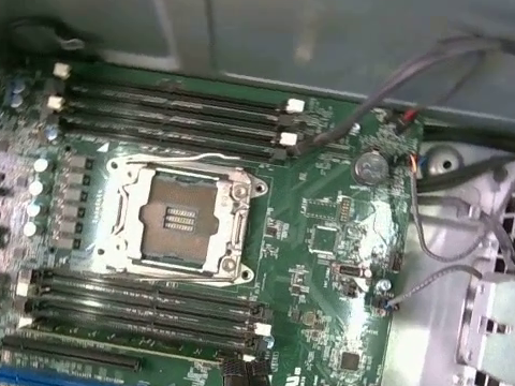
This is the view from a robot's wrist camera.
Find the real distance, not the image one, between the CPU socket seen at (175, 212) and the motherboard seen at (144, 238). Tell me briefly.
The distance is about 2.6 centimeters.
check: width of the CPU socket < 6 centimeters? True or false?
False.
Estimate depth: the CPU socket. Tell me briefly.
I'd say 27.0 centimeters.
